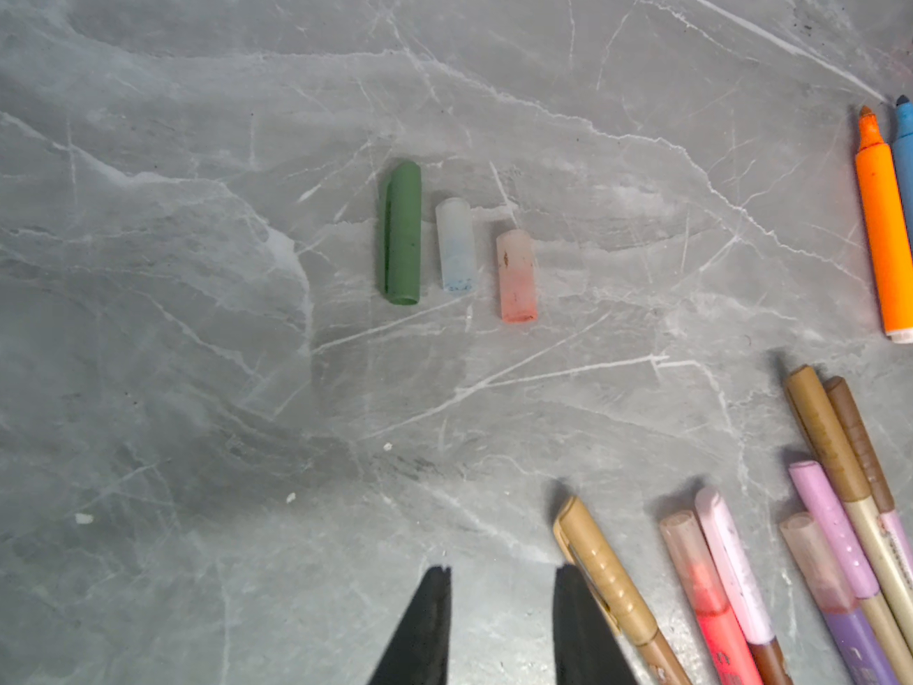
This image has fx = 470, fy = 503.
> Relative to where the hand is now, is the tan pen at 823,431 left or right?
Going by the photo, right.
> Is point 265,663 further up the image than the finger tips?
No.
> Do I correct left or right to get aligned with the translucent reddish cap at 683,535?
Looks like right.
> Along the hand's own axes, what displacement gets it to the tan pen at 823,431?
The TCP reaches the tan pen at 823,431 after a tool-frame translation of 145 millimetres to the right, 46 millimetres down and 105 millimetres forward.
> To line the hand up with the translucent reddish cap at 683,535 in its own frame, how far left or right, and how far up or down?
It's 76 millimetres to the right and 72 millimetres down.
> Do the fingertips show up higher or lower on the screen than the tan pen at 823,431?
In the photo, the fingertips appear lower than the tan pen at 823,431.
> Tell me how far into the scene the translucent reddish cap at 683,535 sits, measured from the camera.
Roughly 195 millimetres from the viewpoint.
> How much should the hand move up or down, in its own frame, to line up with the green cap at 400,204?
The up/down move of the end effector in its own frame that lines it up with the green cap at 400,204 is 42 millimetres up.
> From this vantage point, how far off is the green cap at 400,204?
199 millimetres or so.
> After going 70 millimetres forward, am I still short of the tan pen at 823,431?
Yes.
